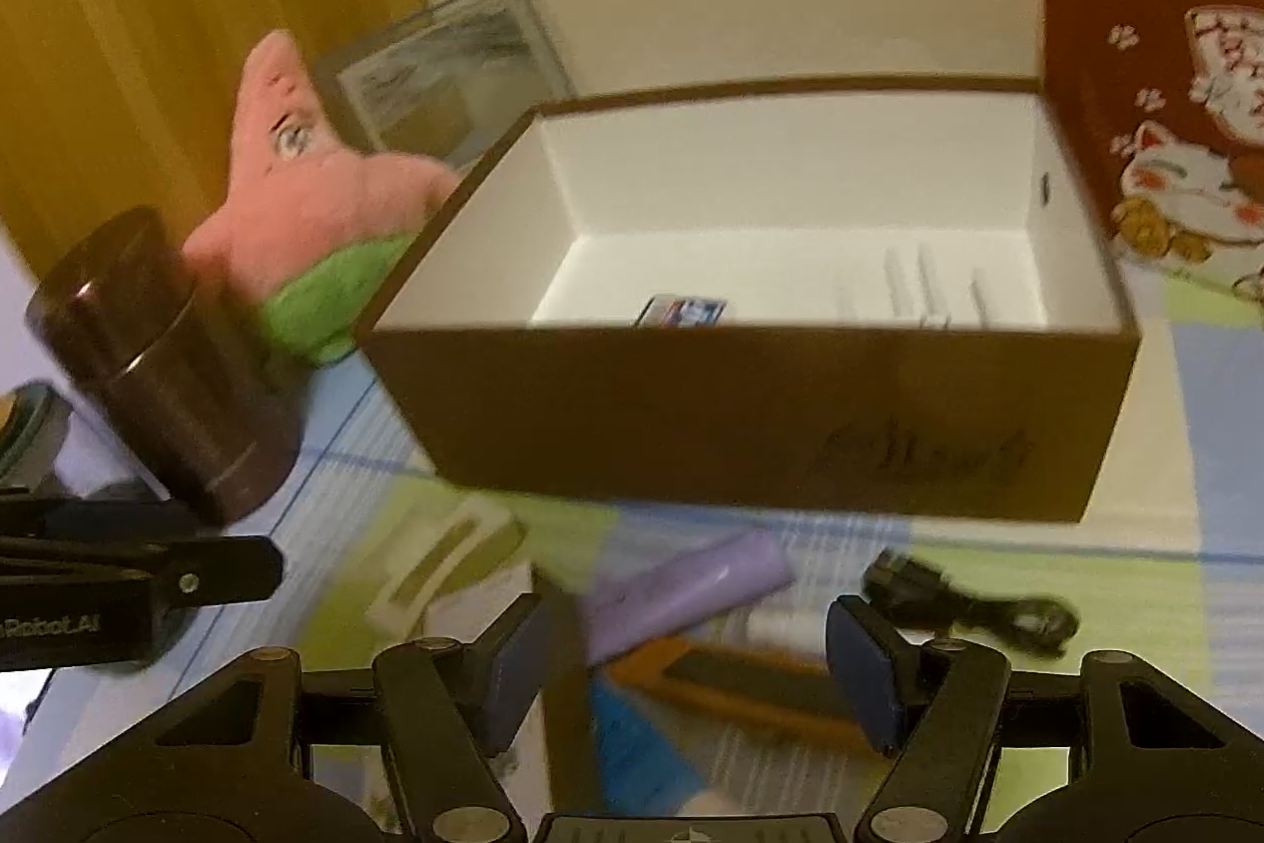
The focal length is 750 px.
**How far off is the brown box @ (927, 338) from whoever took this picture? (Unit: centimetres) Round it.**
26 cm

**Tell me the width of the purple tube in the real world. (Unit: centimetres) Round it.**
3 cm

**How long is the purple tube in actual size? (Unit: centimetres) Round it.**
9 cm

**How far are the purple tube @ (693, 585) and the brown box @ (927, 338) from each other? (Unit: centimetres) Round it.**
14 cm

